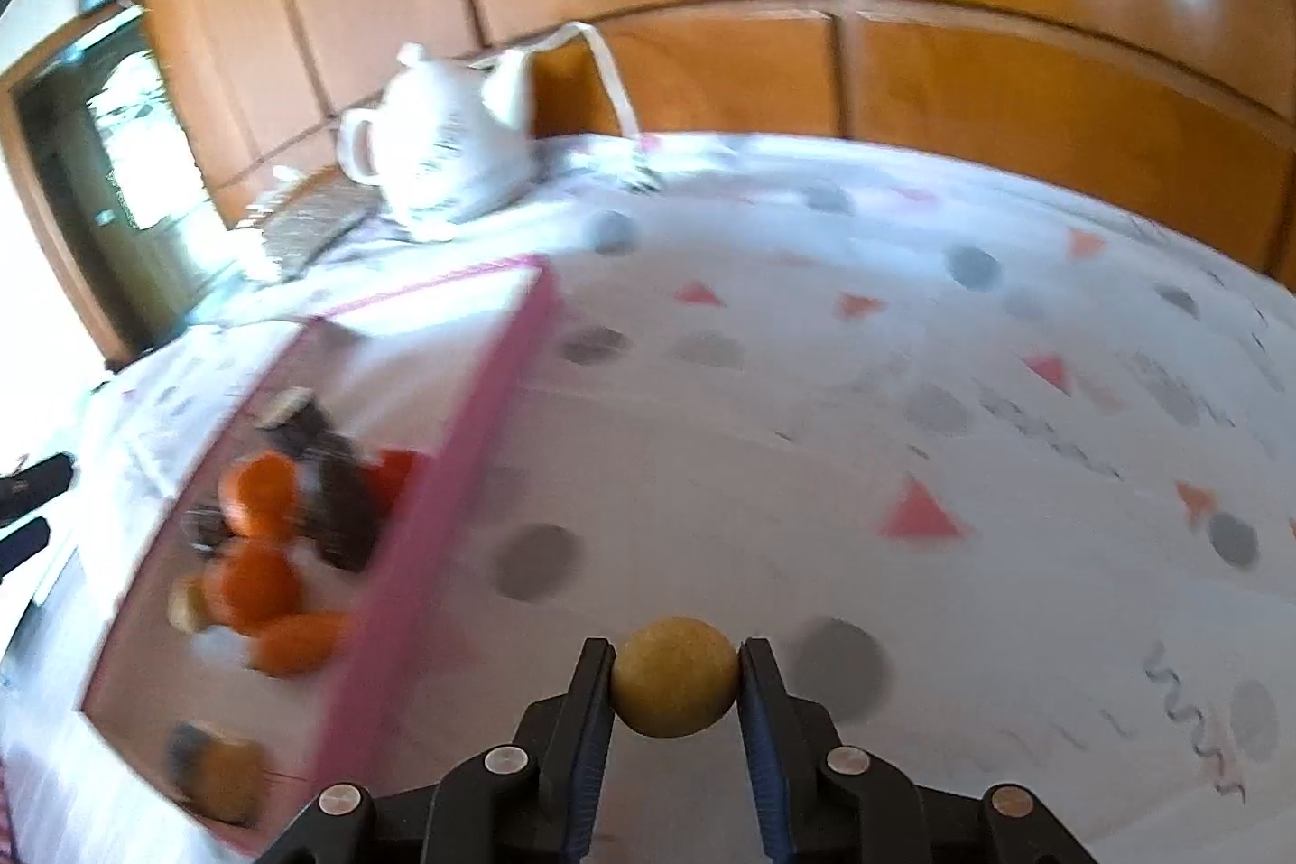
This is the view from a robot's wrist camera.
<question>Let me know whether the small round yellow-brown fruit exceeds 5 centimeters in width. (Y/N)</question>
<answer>N</answer>
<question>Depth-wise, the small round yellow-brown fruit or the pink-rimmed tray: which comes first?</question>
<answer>Out of the small round yellow-brown fruit and the pink-rimmed tray, closest to the camera is the small round yellow-brown fruit.</answer>
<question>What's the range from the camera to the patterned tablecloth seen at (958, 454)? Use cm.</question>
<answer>The range from the camera to the patterned tablecloth is 18.7 centimeters.</answer>
